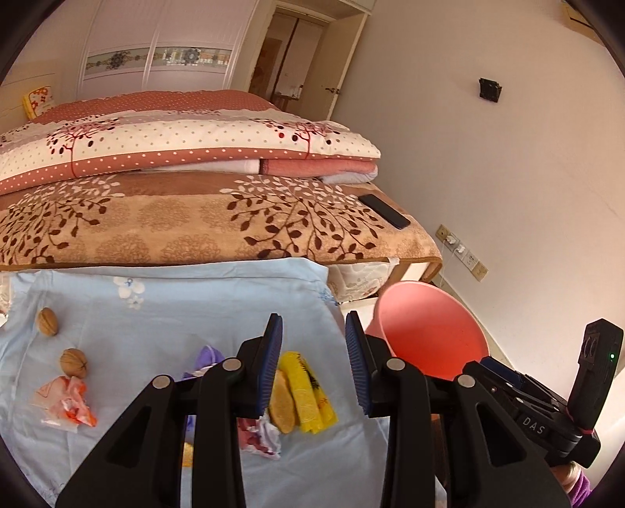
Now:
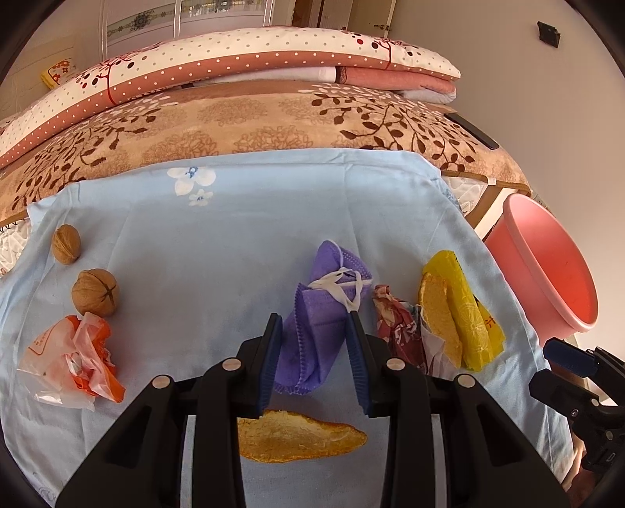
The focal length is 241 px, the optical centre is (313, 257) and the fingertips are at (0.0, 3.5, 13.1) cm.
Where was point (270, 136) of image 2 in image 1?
[188, 245]
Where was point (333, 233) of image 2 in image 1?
[217, 337]
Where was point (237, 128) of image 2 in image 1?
[164, 236]
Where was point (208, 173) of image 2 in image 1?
[140, 284]
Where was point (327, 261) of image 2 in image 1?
[205, 359]
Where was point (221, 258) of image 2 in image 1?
[147, 349]
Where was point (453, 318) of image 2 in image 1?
[292, 399]
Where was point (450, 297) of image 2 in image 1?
[289, 385]
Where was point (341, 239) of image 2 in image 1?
[221, 342]
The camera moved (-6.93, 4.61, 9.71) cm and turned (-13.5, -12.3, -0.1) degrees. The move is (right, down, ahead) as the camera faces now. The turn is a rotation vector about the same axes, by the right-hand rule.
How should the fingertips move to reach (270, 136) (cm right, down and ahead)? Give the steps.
Match in image 1: (188, 245)
Lens distortion: too large to triangulate
Estimated depth ≈ 27.2 cm
Right of the camera ≈ -5.4 cm
Down from the camera ≈ -15.2 cm
From the fingertips = (right, down, depth) − fingertips = (-5.4, -15.2, 27.2) − (0.0, 3.5, 13.1) = (-5.4, -18.7, 14.1) cm
Between the fingers? no
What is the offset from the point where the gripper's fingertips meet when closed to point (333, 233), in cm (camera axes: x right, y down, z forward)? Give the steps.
Match in image 1: (217, 337)
Lens distortion: too large to triangulate
Estimated depth ≈ 18.9 cm
Right of the camera = (x − centre x) × depth / focal length = (333 − 313) × 18.9 / 241 = 1.6 cm
Down from the camera = (y − centre y) × depth / focal length = (233 − 257) × 18.9 / 241 = -1.9 cm
From the fingertips = (right, down, depth) − fingertips = (1.6, -1.9, 18.9) − (0.0, 3.5, 13.1) = (1.6, -5.4, 5.8) cm
Between the fingers? no
